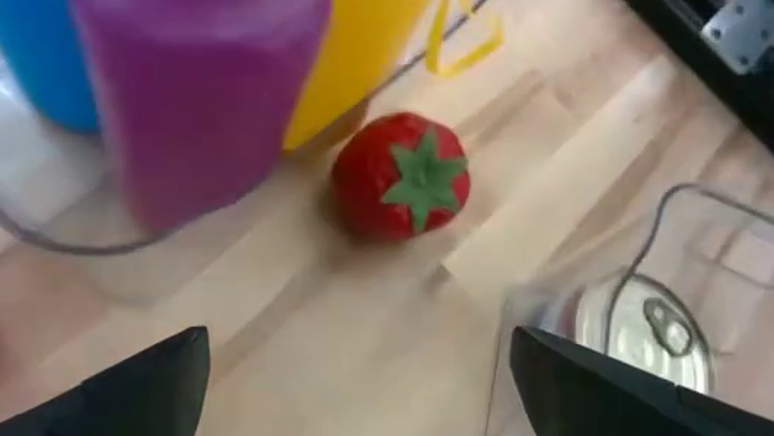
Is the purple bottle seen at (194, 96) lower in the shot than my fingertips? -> No.
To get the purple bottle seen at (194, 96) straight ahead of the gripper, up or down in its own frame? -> Shift up.
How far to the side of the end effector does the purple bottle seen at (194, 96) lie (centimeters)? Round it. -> 4 centimeters to the left, roughly.
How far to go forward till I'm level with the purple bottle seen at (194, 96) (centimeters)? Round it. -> 4 centimeters from the fingertips.
